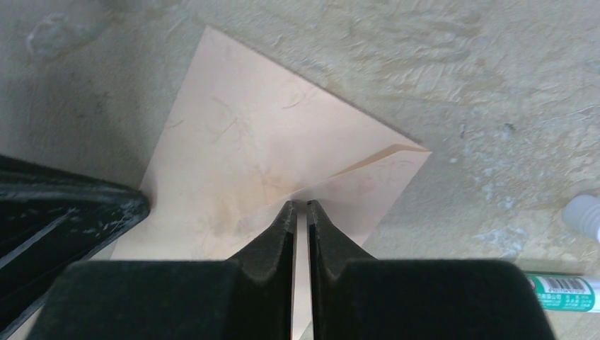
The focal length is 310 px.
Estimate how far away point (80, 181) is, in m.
0.114
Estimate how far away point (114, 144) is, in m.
0.136
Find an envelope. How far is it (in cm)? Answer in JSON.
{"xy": [265, 143], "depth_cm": 14.1}
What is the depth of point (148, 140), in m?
0.137
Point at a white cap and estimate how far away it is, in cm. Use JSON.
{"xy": [581, 209], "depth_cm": 15.9}
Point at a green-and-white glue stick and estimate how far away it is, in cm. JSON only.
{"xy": [567, 293], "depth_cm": 16.7}
